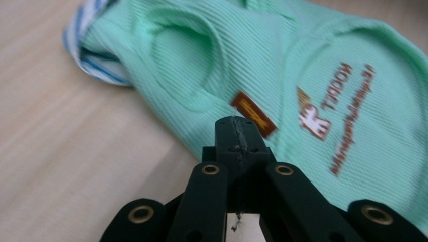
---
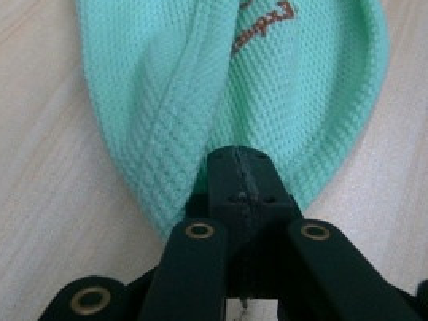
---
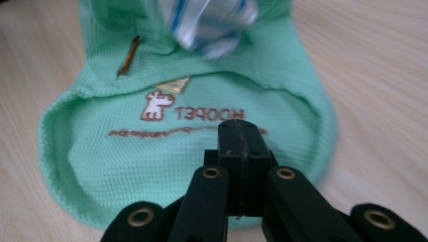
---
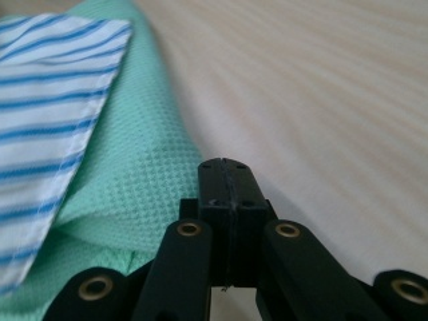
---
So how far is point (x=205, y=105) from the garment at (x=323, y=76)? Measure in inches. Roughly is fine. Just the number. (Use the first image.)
4
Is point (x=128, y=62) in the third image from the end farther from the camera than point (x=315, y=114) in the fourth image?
no
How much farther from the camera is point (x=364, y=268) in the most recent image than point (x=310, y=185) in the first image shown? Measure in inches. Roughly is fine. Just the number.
2
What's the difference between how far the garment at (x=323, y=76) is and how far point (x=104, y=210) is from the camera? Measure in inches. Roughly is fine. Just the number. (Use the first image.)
2
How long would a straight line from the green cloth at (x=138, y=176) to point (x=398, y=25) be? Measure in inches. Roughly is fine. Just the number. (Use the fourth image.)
6
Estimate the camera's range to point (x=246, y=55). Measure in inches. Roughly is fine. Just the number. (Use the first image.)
5
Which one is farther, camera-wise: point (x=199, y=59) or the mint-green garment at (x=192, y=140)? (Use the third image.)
point (x=199, y=59)
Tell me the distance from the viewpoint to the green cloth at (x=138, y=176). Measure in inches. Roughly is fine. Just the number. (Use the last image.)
3
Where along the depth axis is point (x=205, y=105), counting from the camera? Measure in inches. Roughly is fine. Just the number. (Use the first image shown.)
5
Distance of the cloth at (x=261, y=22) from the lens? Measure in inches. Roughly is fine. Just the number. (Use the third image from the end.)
4
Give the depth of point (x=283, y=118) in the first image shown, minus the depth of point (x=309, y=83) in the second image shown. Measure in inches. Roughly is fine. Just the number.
1
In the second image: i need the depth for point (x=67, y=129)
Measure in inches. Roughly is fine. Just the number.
5
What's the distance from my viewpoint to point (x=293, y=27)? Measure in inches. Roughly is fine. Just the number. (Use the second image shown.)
4
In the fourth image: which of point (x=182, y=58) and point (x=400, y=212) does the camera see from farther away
point (x=182, y=58)
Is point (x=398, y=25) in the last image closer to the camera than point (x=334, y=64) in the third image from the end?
no
